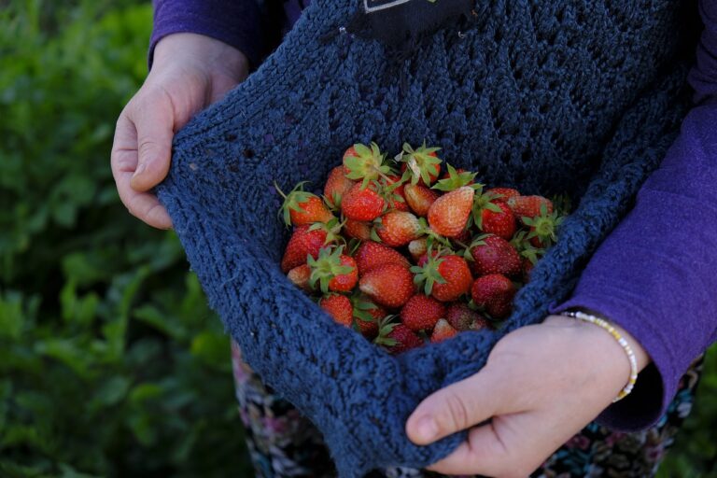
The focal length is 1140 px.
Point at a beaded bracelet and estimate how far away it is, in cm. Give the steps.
Location: (619, 341)
Edges: (579, 311), (634, 386)
Span in pixels = sqrt((634 - 579)^2 + (386 - 311)^2) = 93 px
Real span: about 4.7 cm
Distance = focal length * real span / span in pixels = 1140 * 4.7 / 93 = 57.6 cm
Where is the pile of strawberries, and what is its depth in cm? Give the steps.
Location: (414, 246)
Edges: (288, 244), (548, 246)
Span in pixels = sqrt((548 - 288)^2 + (246 - 244)^2) = 260 px
Real span: about 15.7 cm
Distance = focal length * real span / span in pixels = 1140 * 15.7 / 260 = 68.8 cm
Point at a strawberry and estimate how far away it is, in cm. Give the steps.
Location: (443, 276)
Edges: (411, 269), (471, 283)
Span in pixels = sqrt((471 - 411)^2 + (283 - 269)^2) = 62 px
Real span: about 3.7 cm
Distance = focal length * real span / span in pixels = 1140 * 3.7 / 62 = 68.0 cm
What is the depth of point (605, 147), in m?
0.691
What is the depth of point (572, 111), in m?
0.677
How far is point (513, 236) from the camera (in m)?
0.693
